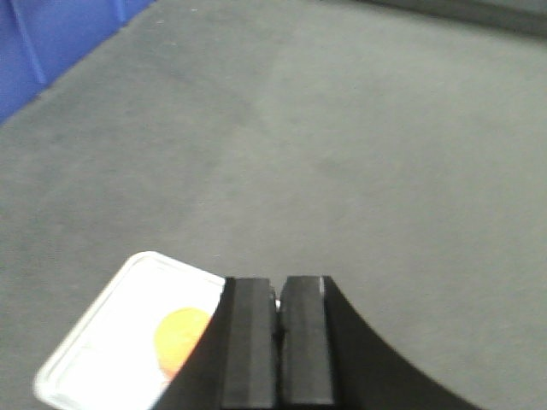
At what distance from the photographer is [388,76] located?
664 millimetres

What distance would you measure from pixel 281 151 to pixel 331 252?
0.516 ft

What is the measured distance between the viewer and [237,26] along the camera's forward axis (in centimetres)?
73.8

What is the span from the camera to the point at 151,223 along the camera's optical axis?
445 mm

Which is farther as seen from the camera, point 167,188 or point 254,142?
point 254,142

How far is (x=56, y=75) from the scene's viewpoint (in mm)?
589

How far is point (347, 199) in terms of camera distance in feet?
1.605

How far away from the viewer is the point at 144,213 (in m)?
0.453

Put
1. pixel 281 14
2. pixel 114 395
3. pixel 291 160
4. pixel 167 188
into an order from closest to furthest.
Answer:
1. pixel 114 395
2. pixel 167 188
3. pixel 291 160
4. pixel 281 14

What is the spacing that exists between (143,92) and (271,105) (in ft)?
0.596

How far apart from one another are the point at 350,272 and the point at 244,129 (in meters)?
0.242

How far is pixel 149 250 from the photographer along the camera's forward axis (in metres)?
0.423

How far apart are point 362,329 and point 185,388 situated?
0.125 ft

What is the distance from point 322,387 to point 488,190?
50.3 cm

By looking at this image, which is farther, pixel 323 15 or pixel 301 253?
pixel 323 15

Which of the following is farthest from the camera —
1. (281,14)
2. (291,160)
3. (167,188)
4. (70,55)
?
(281,14)

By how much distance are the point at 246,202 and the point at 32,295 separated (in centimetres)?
22.3

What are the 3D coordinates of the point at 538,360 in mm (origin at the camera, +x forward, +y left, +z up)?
(377, -236, -151)

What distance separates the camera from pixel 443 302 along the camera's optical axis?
0.409 metres

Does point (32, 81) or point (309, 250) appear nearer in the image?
point (309, 250)

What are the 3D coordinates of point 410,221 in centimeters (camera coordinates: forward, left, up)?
(47.3, -15.3, -3.4)

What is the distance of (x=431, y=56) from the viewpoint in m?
0.708

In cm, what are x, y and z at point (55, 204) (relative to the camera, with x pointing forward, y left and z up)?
(45.2, 23.2, -1.4)
